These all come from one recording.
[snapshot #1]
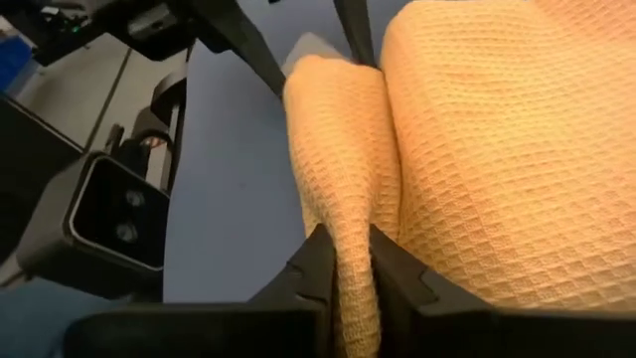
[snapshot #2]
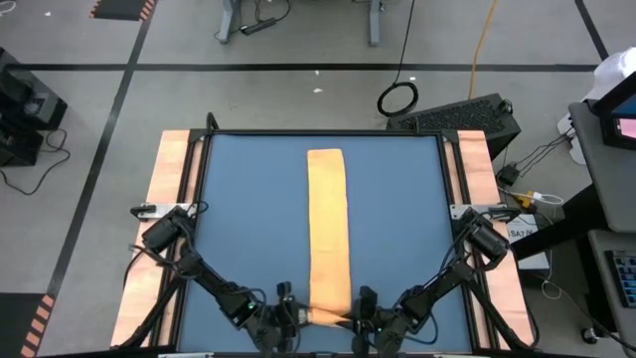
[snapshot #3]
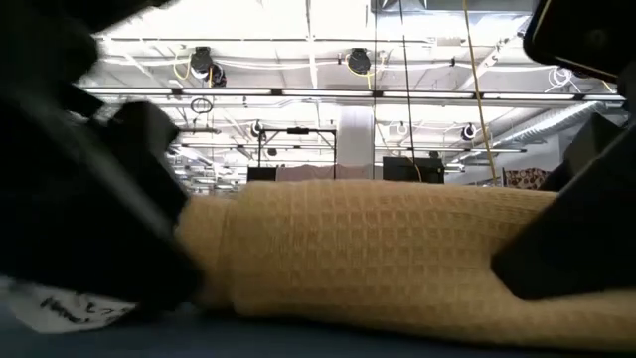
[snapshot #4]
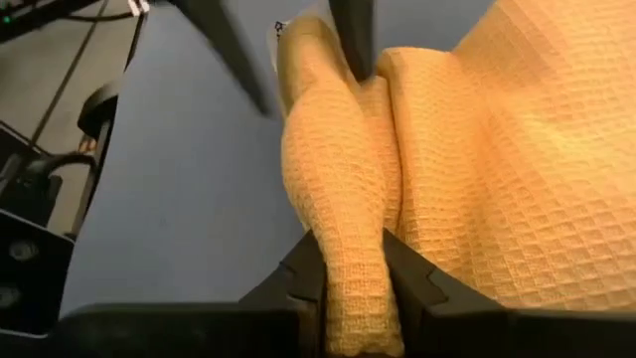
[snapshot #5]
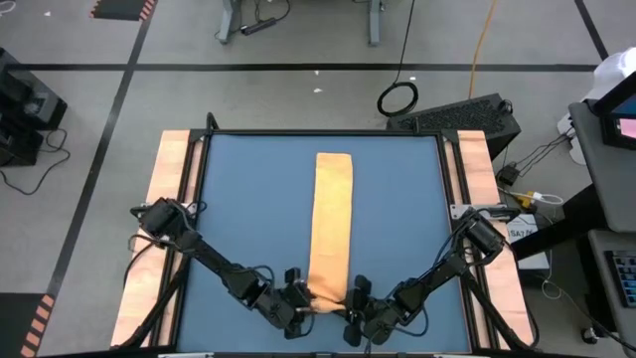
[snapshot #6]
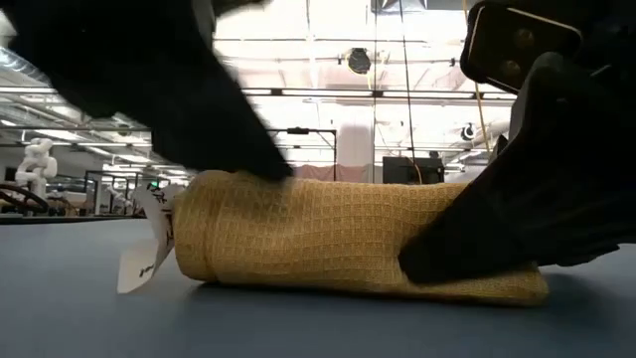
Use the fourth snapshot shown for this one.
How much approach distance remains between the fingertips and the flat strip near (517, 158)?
Approx. 0.3 inches.
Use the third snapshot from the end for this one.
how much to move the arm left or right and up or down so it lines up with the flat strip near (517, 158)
Translate 2.2 inches to the right and 1.0 inches up.
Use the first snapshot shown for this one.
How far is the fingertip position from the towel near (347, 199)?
0.8 inches in a straight line.
